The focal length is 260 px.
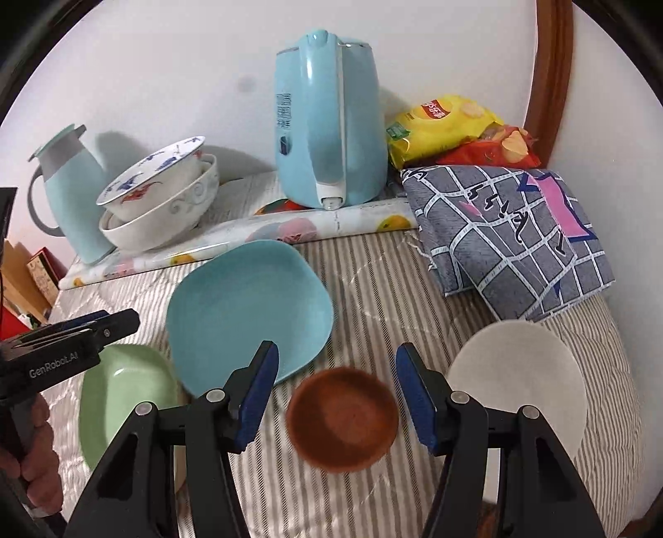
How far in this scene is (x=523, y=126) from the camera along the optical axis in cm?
35.3

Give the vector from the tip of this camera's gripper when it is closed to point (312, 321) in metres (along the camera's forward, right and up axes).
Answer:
(0.077, -0.021, 0.005)

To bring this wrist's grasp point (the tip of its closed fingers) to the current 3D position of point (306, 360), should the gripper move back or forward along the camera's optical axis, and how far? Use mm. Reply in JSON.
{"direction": "forward", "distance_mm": 45}

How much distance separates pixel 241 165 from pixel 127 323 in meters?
0.339

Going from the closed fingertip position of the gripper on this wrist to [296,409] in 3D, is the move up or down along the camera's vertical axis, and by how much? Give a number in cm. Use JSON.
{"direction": "down", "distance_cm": 4.8}

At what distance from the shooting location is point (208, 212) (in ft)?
1.104

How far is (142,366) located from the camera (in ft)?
0.538

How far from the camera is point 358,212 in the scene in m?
0.262

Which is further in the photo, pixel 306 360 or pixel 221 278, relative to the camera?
pixel 221 278

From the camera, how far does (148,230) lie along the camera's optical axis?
23.0 cm

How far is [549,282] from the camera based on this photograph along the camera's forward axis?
0.648ft

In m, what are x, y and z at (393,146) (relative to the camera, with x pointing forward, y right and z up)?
(0.298, 0.075, 0.180)

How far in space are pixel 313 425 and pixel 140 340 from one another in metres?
0.212

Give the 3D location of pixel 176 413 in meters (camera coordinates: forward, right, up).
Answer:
(0.067, -0.055, -0.045)

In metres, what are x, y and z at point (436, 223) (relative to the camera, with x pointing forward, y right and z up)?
(0.216, 0.091, 0.054)

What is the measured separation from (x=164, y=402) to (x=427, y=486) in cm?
20.7

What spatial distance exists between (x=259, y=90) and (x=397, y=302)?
0.357 meters

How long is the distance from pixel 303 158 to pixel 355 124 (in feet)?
0.218

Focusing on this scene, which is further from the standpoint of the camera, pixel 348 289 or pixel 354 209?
pixel 354 209

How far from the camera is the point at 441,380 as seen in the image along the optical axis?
0.274 feet

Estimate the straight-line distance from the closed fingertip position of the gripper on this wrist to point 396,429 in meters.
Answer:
0.066

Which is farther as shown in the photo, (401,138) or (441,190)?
(401,138)

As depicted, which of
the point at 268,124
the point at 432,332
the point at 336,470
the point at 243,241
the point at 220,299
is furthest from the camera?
the point at 268,124

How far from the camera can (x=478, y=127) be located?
0.260 m

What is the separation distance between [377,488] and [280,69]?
393 mm

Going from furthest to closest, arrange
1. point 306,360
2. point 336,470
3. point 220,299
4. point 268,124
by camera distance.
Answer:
point 268,124
point 220,299
point 306,360
point 336,470

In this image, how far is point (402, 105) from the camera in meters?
0.337
